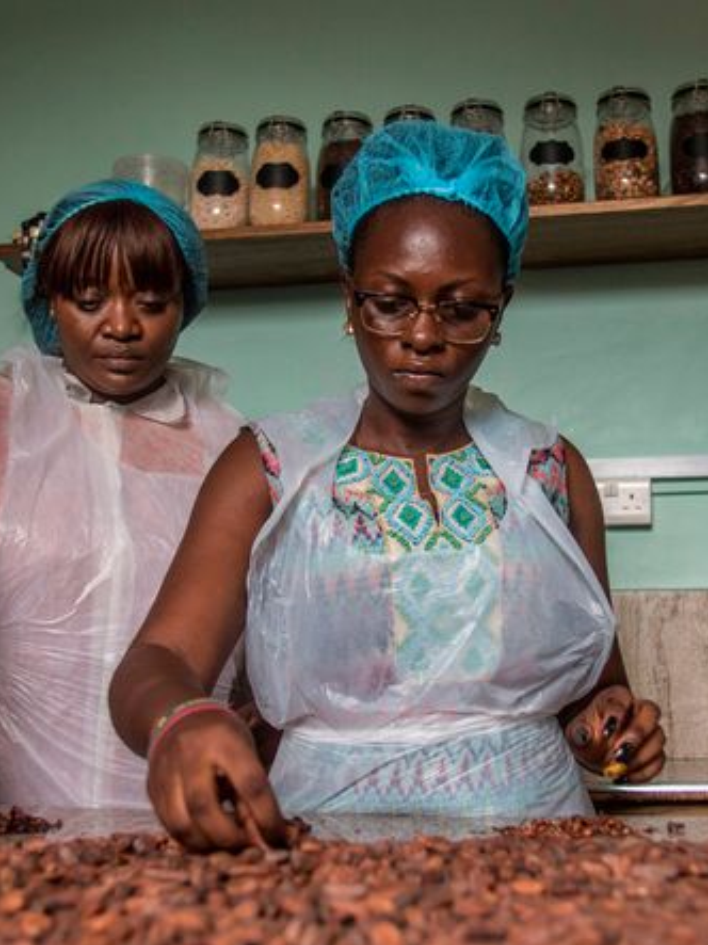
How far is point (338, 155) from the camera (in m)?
2.756
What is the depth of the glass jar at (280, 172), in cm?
279.9
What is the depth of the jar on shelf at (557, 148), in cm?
272.4
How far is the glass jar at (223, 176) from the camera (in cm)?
282.2
